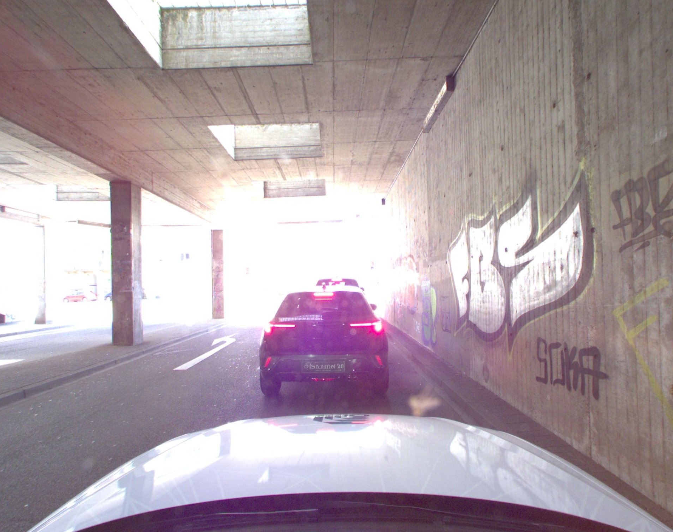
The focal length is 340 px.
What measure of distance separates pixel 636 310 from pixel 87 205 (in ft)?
54.2

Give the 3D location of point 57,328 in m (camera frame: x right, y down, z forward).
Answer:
(-12.19, 2.72, 14.87)

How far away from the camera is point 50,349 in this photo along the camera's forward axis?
8.59 meters

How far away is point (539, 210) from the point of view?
344cm

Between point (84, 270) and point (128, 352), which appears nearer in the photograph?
point (128, 352)

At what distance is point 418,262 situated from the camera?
8485 millimetres

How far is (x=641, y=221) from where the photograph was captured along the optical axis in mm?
2304

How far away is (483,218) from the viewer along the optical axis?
15.4 feet

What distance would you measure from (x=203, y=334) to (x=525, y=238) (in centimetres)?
992

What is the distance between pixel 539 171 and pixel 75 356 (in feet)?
28.9

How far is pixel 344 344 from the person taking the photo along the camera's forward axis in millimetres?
4402

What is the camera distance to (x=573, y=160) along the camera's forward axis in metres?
2.97

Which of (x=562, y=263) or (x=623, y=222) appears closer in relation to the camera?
(x=623, y=222)

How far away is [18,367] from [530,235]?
8.47m

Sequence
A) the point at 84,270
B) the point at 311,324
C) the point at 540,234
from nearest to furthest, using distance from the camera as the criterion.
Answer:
the point at 540,234, the point at 311,324, the point at 84,270

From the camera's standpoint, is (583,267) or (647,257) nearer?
(647,257)

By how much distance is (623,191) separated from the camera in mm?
2439

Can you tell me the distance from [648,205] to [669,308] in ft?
2.20

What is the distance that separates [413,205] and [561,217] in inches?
232

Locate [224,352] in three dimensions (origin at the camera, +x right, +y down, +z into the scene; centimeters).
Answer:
(-264, 201, 798)

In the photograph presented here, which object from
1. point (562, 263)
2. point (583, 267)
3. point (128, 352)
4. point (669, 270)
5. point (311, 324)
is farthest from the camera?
point (128, 352)

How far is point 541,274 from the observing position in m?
3.41

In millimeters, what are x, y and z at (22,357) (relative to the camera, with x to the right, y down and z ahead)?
(-7104, 2060, 7680)
